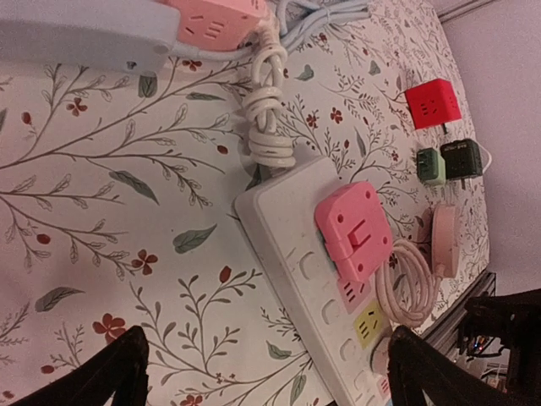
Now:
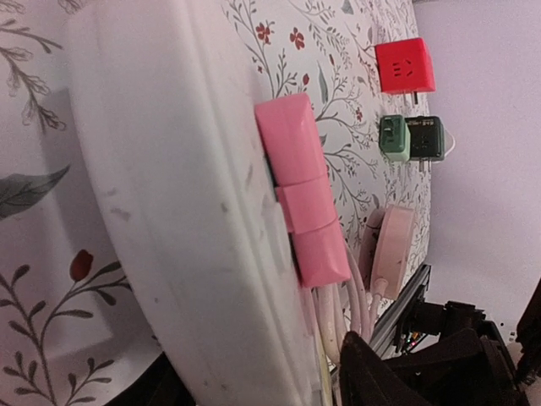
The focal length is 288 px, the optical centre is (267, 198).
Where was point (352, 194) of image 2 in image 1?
[395, 219]
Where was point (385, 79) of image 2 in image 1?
[417, 118]
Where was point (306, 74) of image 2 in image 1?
[346, 140]
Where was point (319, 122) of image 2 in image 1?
[361, 171]
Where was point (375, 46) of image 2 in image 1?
[405, 92]
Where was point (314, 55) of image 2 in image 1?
[351, 123]
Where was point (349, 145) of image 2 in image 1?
[388, 182]
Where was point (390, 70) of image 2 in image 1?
[420, 110]
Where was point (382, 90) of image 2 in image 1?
[416, 128]
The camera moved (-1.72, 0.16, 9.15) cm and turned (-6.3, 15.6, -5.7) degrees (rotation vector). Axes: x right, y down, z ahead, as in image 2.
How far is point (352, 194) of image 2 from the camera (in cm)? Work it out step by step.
Same point in image 1: (395, 219)
Lens distortion: too large to triangulate
Depth by eye ≈ 24.3 cm
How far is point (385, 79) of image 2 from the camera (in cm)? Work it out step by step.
Same point in image 1: (417, 118)
Lens distortion: too large to triangulate
Depth by eye ≈ 29.6 cm
